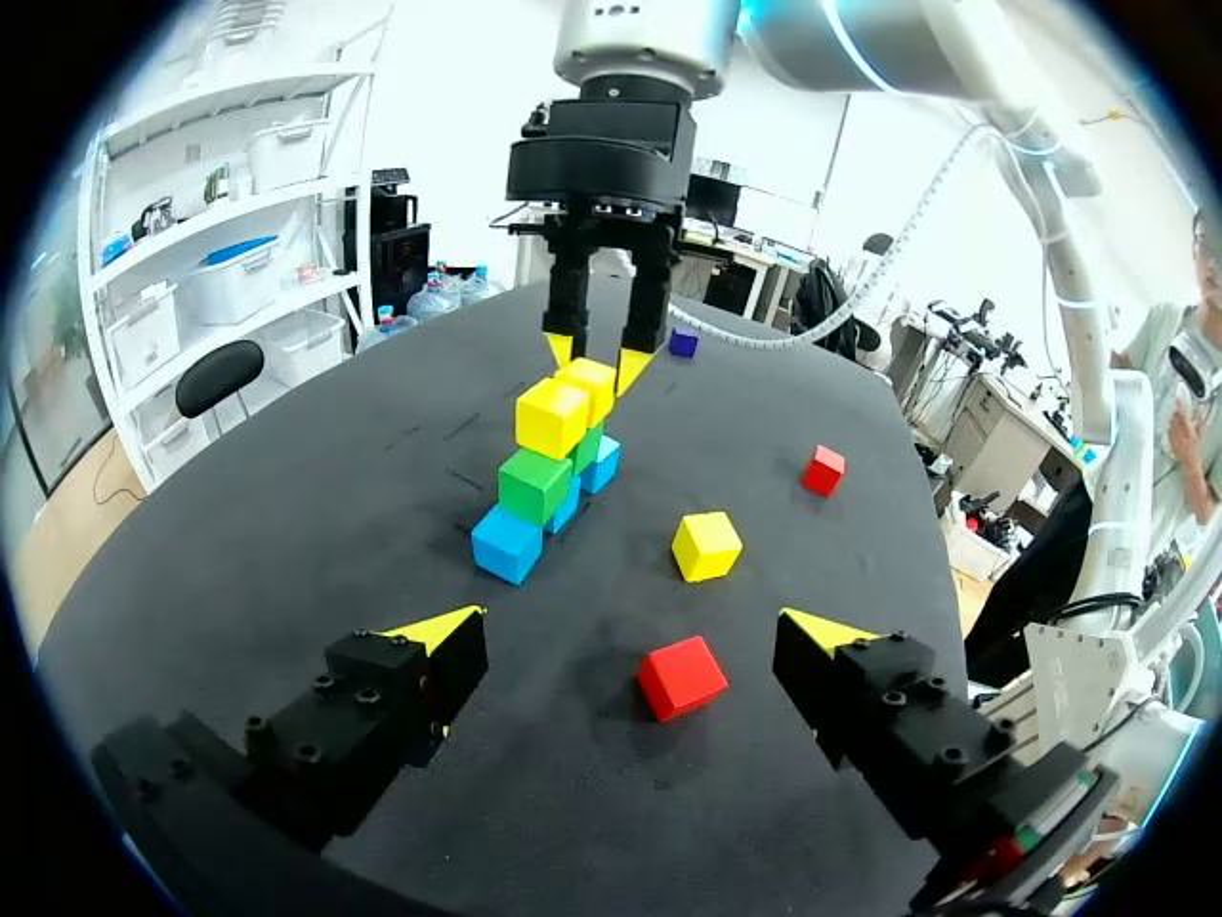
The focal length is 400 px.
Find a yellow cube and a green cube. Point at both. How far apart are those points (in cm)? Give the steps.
Yellow cube: pixel (707, 545), depth ≈ 23.2 cm
Green cube: pixel (531, 482), depth ≈ 20.4 cm
Offset across the image ≈ 10.4 cm
Depth offset = 23.2 - 20.4 = 2.8 cm
Straight-line distance = sqrt(offset across the image^2 + depth offset^2) = sqrt(10.4^2 + 2.8^2) = 10.8 cm
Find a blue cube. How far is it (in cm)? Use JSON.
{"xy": [506, 545], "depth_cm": 20.5}
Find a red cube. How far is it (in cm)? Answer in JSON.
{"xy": [680, 677], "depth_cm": 16.6}
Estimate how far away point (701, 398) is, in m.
0.433
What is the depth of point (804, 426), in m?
0.435
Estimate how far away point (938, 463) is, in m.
1.512
